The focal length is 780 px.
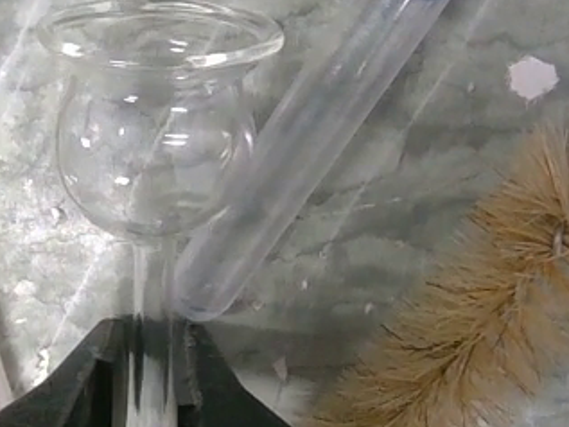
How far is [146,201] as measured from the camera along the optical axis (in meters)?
0.138

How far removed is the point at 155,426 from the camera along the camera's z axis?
158mm

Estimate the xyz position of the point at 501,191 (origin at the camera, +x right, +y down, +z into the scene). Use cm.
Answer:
(3.6, -0.4, 13.8)

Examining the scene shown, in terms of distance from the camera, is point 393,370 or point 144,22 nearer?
point 144,22

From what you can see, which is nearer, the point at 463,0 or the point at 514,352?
the point at 463,0

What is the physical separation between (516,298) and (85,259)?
0.079 metres

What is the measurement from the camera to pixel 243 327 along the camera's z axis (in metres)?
0.148

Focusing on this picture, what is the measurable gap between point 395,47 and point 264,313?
5.3 cm

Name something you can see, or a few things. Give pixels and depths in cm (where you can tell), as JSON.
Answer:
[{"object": "tan brush", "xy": [501, 287], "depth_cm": 14.4}, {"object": "clear glass funnel", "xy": [151, 124]}]

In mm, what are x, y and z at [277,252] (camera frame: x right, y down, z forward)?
(-2, 7, 142)

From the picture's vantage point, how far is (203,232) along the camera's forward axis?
5.53 inches

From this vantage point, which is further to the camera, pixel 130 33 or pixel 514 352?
pixel 514 352

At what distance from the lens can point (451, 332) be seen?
148 mm

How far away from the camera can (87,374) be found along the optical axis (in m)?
0.111

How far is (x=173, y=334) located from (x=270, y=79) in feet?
0.171

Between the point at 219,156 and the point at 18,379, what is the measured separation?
2.52 inches

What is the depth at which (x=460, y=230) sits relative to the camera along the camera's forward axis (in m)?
0.140

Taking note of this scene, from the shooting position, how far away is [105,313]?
14.7 cm
